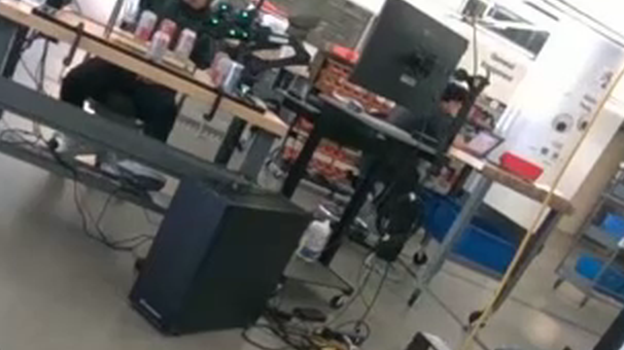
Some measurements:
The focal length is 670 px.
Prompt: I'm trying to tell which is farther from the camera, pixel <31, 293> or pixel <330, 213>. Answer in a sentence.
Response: I think pixel <330, 213>.

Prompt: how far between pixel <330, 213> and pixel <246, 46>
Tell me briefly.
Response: ~1.22 metres

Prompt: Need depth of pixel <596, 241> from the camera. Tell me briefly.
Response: About 5.12 metres.

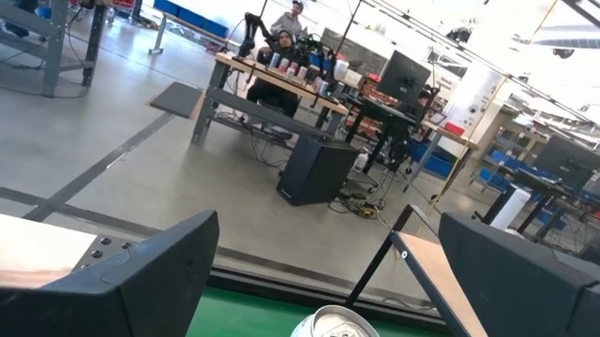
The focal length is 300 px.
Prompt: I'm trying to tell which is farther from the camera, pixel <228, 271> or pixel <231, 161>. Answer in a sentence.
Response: I think pixel <231, 161>.

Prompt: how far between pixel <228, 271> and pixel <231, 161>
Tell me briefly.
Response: ~2.60 metres

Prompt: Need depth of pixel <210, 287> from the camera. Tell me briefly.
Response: About 0.35 metres.

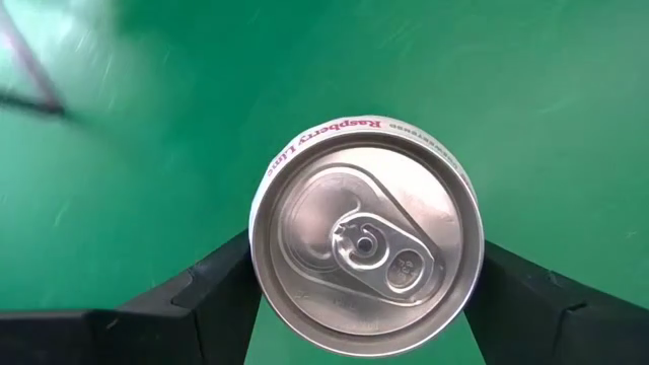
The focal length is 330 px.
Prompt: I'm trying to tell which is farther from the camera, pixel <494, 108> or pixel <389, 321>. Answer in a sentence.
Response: I think pixel <494, 108>.

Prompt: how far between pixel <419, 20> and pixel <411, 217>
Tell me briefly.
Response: ~0.20 metres

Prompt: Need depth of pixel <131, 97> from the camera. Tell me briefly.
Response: About 0.26 metres.

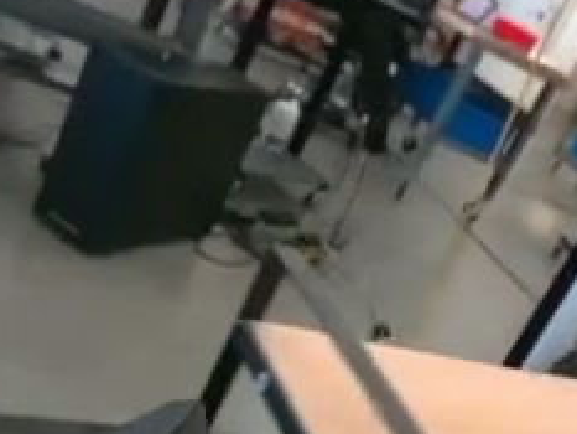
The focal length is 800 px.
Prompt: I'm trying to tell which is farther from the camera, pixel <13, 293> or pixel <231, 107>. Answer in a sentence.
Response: I think pixel <231, 107>.

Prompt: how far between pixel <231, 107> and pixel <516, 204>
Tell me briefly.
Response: ~2.96 metres

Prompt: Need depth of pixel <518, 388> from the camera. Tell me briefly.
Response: About 0.37 metres.

